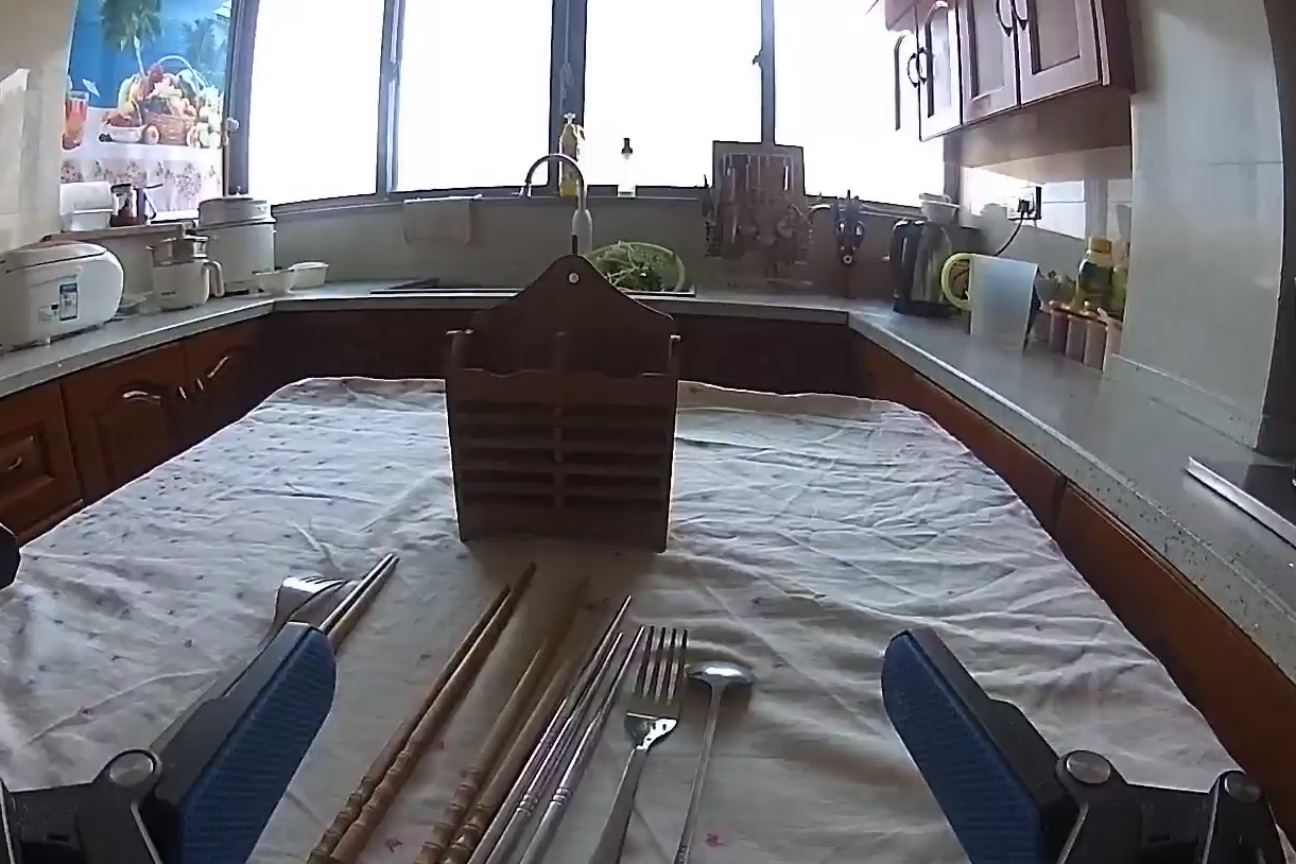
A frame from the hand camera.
Suppose one were moved onto the camera's line of sight to the other, both keeping their distances. Which of the rice cooker located at (75, 278) or the fork located at (654, 705) would do the blocking?
Options: the fork | the rice cooker
the fork
Sweeping your gaze from the left side of the picture, which of the rice cooker located at (75, 278) or the fork located at (654, 705) would you notice earlier?
Options: the rice cooker | the fork
the rice cooker
Someone directly in front of the camera, looking back at it, wants to face the rice cooker located at (75, 278). Should they turn left or right?
Options: left | right
right
If the photo is cropped starting at the upper edge, would the rice cooker located at (75, 278) be removed before the fork located at (654, 705)?
Options: yes | no
yes
